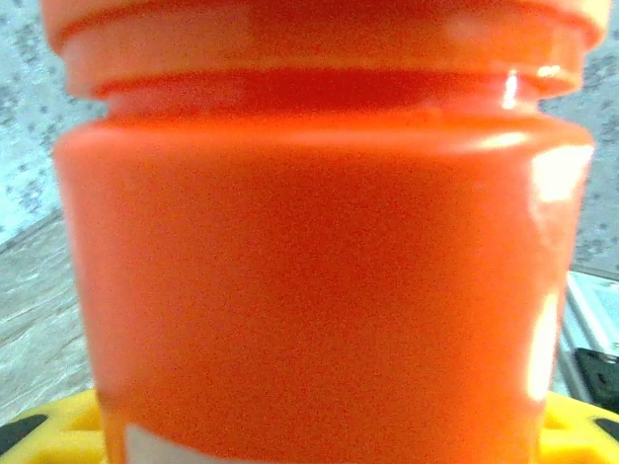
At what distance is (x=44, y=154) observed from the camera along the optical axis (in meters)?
0.56

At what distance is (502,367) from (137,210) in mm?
49

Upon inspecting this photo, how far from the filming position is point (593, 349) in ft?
1.61

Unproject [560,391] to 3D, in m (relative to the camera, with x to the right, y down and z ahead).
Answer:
(0.284, 0.181, 0.431)

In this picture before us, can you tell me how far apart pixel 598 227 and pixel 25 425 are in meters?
0.75

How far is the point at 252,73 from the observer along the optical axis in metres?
0.04

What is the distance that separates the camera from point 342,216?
0.04 meters

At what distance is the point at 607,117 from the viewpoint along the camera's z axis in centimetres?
50.4

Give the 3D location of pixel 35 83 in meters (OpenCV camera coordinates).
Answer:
(-0.369, -0.200, 0.517)

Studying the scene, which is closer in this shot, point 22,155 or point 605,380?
point 605,380

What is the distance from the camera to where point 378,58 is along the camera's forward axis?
43 mm

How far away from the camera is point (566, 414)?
0.212 feet

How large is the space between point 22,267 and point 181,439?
549mm

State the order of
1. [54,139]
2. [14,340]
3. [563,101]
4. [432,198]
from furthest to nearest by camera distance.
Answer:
[54,139] → [563,101] → [14,340] → [432,198]

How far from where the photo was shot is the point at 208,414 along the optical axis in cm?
4.9

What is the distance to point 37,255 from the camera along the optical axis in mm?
503

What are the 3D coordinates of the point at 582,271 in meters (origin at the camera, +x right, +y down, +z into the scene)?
(0.457, 0.067, 0.637)

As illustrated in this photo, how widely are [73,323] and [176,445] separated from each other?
445 millimetres

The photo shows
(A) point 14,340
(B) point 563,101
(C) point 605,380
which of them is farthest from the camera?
(B) point 563,101

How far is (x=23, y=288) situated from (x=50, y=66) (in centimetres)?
30.9

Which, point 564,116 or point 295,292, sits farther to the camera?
point 564,116

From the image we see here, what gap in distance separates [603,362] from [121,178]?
597 millimetres
